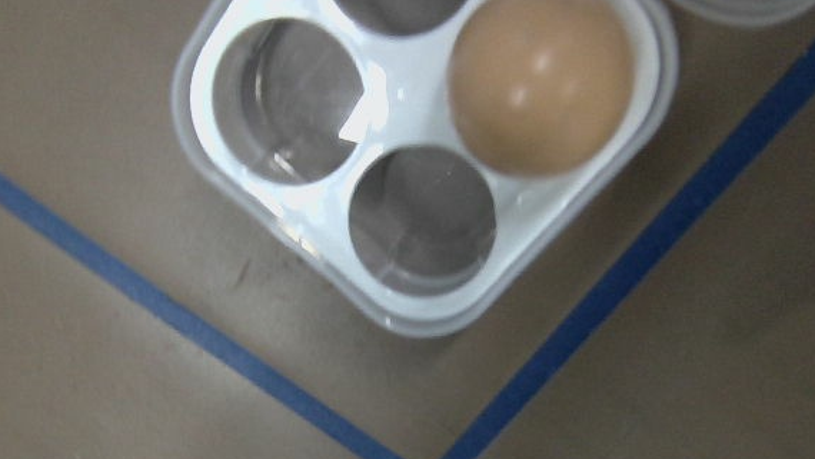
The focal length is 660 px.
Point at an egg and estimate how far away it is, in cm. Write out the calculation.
Position in the image: (539, 76)
Edge pixels: (448, 78), (635, 78)
Size in pixels = 635 - 448 = 187 px
True size ≈ 4.1 cm
Depth = focal length × true size / size in pixels = 660 × 4.1 / 187 = 14.5 cm
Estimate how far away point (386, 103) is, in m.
0.17
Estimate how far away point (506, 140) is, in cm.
14.2
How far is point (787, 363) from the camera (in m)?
0.21
